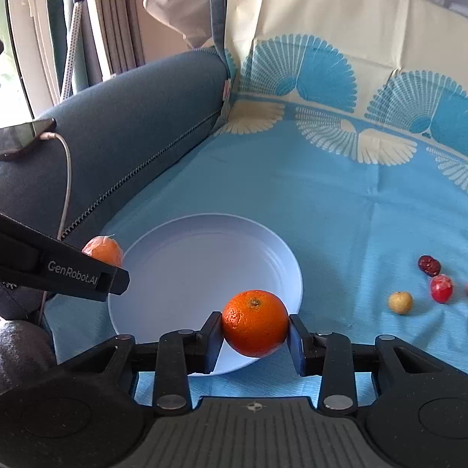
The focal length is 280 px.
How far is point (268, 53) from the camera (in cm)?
50.9
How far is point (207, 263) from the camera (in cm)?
31.6
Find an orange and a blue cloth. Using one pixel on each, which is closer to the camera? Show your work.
Orange: pixel (255, 324), depth ~ 12.6 cm
Blue cloth: pixel (372, 212), depth ~ 38.7 cm
Compare the depths: 12.6 < 38.7
Answer: orange
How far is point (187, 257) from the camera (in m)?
0.32
